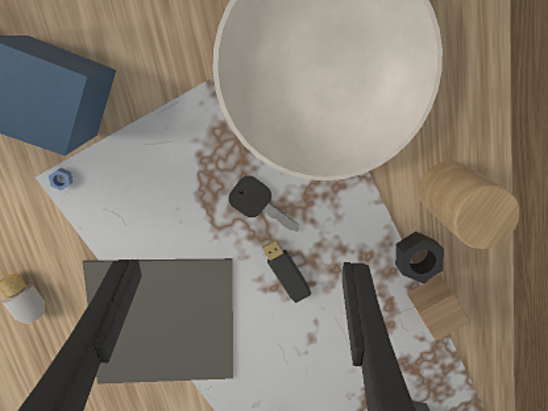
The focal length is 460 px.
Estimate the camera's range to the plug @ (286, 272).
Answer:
35.1 cm
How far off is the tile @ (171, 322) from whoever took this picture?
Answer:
36.7 cm
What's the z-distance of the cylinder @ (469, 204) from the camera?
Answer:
28.3 cm
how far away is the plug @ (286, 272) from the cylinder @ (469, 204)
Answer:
14.1 cm
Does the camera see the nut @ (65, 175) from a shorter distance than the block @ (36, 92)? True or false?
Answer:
false
